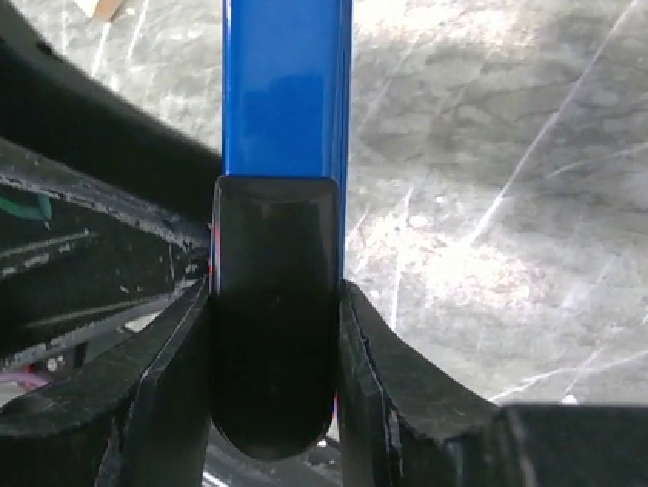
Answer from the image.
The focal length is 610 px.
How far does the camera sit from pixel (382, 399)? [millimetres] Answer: 78 millimetres
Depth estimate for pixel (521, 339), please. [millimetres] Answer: 283 millimetres
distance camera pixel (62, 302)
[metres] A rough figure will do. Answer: 0.15 metres
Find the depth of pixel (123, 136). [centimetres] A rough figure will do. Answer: 17 centimetres
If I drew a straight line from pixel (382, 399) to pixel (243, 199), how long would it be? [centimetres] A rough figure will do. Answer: 6 centimetres
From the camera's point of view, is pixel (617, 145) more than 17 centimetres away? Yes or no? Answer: yes
